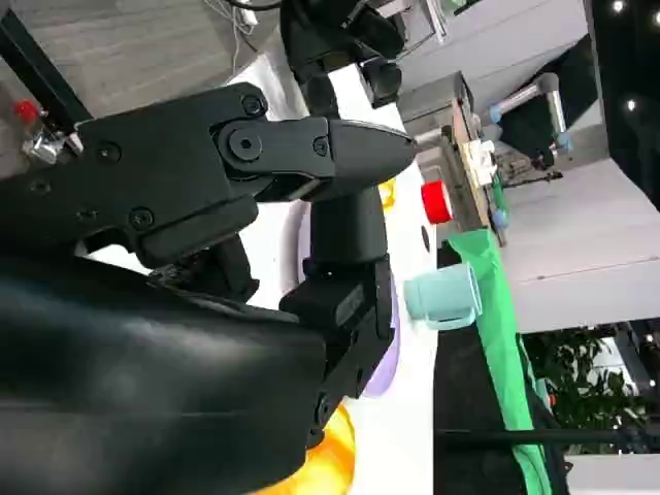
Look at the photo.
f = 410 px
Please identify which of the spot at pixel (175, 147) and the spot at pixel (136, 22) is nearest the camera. spot at pixel (175, 147)
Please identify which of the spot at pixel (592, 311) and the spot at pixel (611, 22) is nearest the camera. spot at pixel (592, 311)
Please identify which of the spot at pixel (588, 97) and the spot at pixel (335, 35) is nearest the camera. spot at pixel (335, 35)
